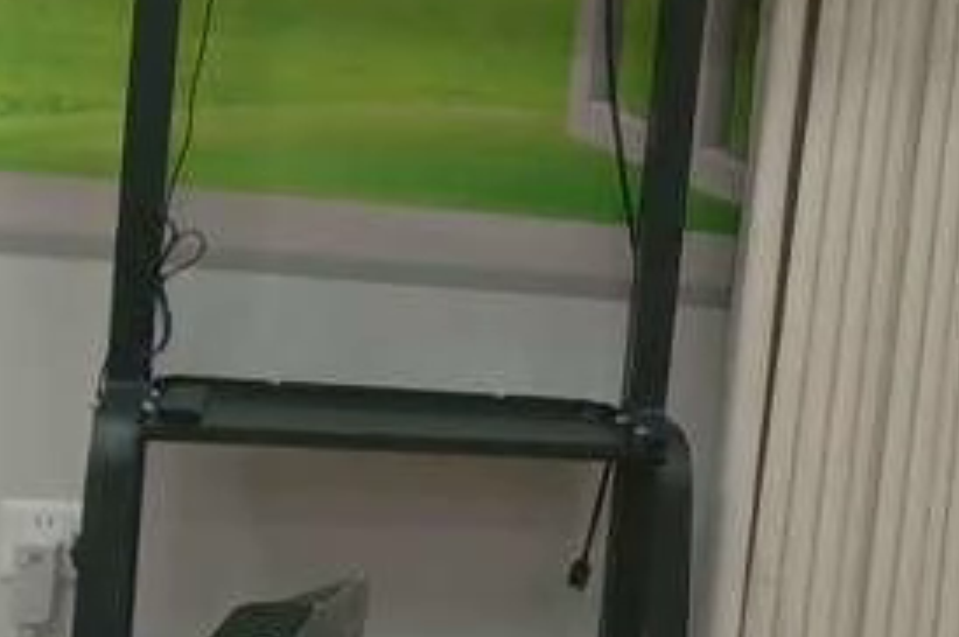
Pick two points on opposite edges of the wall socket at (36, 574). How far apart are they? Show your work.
Physical span ≈ 13.0 cm
Edges: (36, 502), (36, 628)
Span in the image = 628 - 502 = 126 px
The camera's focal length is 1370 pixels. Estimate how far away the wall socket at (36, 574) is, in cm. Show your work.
Distance from the camera = focal length × physical span / span in the image = 1370 × 13.0 / 126 = 141.3 cm
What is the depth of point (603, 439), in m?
1.29
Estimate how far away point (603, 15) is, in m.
1.49
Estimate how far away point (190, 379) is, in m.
1.38
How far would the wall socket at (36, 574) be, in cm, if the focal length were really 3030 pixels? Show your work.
Distance from the camera = focal length × physical span / span in the image = 3030 × 13.0 / 126 = 312.6 cm
